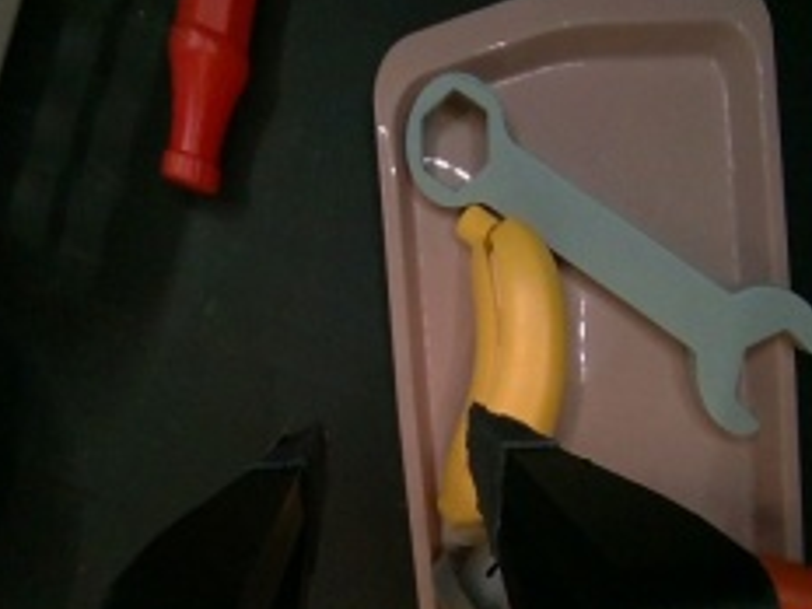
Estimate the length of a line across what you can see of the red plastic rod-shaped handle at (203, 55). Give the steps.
Actual span ≈ 2.7 cm
Edges: (170, 50), (246, 63)
Apparent span = sqrt((246 - 170)^2 + (63 - 50)^2) = 77 px
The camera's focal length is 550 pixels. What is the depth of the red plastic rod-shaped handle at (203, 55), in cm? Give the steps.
Depth = focal length * actual span / apparent span = 550 * 2.7 / 77 = 19.3 cm
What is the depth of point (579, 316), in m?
0.216
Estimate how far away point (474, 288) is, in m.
0.205
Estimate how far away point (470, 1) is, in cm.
21.6
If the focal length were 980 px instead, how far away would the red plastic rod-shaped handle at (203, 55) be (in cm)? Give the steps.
Depth = focal length * actual span / apparent span = 980 * 2.7 / 77 = 34.4 cm
